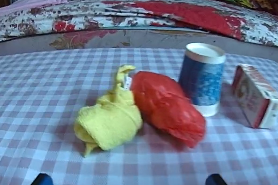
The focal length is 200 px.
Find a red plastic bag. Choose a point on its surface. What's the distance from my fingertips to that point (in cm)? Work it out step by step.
Where the fingertips would meet: at (126, 173), depth ≈ 13.1 cm
Red plastic bag: at (167, 107), depth ≈ 19.7 cm
Ahead = object depth − fingertip depth = 19.7 − 13.1 = 6.6 cm
Right of the fingertips ≈ 4.1 cm
Down from the fingertips ≈ -4.9 cm
Distance = √(ahead² + right² + down²) = √(6.6² + 4.1² + (-4.9)²) = 9.2 cm
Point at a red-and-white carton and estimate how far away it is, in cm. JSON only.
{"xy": [257, 95], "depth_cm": 22.4}
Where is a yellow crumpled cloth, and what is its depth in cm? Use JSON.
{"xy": [109, 120], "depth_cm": 19.2}
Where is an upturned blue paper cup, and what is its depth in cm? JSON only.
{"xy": [203, 77], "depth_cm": 22.8}
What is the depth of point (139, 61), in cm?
39.3
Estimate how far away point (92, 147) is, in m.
0.205
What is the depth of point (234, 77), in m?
0.298
